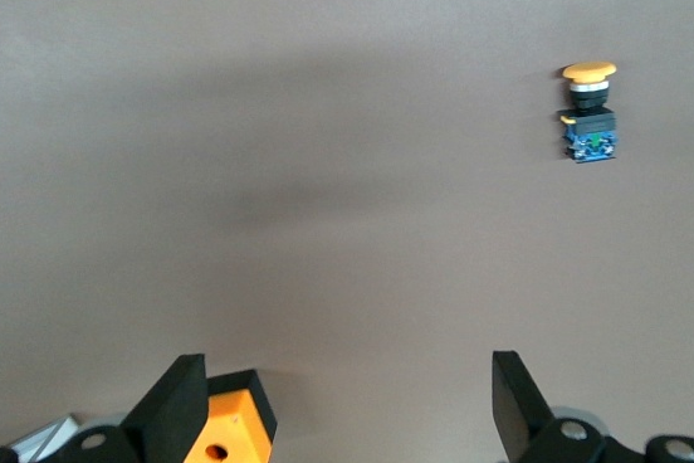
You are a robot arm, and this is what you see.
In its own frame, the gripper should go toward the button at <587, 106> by 18.0 cm to the right and 9.6 cm up.
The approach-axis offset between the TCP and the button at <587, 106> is 23.9 cm.
